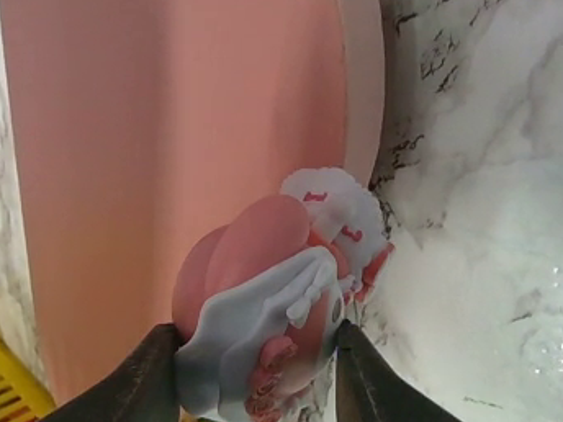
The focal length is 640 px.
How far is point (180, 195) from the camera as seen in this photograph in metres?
0.223

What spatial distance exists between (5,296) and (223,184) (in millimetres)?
359

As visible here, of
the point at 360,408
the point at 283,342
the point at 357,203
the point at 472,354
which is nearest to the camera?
the point at 360,408

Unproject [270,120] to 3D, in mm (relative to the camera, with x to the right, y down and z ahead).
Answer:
(-3, -25, 180)

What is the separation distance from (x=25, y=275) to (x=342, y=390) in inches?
14.84

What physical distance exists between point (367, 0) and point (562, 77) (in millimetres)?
49

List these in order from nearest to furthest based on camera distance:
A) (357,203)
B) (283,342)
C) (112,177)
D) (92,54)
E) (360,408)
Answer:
(360,408), (283,342), (357,203), (92,54), (112,177)

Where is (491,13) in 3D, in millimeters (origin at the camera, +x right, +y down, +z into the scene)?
(50, -47, 156)

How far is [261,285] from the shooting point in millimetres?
121

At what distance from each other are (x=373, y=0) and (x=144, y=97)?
0.092m

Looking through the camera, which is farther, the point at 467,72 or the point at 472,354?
the point at 472,354

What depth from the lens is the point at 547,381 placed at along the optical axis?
0.179 m

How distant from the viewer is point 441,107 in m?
0.174

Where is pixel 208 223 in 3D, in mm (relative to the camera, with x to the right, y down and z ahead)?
(-25, 4, 218)

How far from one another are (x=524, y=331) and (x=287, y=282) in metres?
0.090

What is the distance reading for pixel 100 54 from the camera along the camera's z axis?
0.748 feet

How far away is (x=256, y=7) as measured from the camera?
0.554ft

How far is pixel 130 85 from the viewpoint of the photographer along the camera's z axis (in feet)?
0.729

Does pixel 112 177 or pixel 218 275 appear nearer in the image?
pixel 218 275

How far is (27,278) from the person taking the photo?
1.467 ft

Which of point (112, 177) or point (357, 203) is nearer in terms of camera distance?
point (357, 203)

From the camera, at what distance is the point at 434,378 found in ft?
0.687

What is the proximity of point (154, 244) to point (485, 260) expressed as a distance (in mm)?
126
